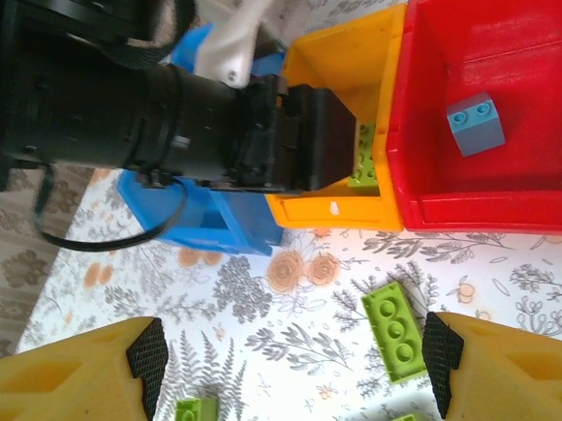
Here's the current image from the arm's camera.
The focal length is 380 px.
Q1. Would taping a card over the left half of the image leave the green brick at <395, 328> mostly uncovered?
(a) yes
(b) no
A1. a

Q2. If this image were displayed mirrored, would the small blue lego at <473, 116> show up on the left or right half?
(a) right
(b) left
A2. b

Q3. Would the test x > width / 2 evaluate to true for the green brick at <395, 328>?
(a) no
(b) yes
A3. b

